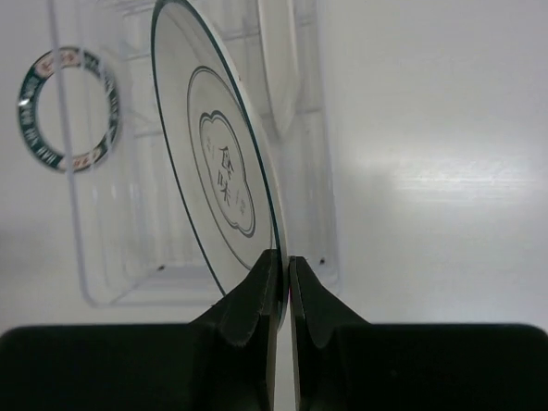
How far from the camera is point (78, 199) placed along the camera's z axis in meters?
0.559

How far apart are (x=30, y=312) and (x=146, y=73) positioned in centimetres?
42.8

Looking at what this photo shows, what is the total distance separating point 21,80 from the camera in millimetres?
575

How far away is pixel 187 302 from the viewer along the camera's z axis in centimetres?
52.1

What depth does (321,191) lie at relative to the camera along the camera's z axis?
0.460m

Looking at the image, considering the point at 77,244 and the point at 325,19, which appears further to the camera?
the point at 77,244

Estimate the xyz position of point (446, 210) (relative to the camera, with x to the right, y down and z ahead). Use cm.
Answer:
(20.4, 0.6, 42.1)

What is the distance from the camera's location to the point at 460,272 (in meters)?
0.420

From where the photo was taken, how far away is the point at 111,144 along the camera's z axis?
536 mm

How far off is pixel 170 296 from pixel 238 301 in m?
0.468

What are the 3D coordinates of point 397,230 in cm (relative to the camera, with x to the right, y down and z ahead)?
(15.1, 3.0, 43.7)

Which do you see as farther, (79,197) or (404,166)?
(79,197)

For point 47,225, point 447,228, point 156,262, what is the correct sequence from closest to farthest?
1. point 447,228
2. point 156,262
3. point 47,225

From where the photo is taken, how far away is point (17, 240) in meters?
0.597

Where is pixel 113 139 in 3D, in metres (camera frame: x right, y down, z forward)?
(-0.232, -0.096, 0.534)

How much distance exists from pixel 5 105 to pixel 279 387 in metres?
0.599

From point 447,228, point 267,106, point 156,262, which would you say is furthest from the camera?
point 156,262

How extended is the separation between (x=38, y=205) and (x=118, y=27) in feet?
0.985

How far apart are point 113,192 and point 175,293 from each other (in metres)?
0.175

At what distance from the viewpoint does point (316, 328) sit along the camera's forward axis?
75 millimetres

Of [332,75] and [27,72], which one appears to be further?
[27,72]

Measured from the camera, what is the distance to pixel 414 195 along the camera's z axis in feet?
1.411

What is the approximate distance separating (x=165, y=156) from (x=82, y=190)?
15.0cm
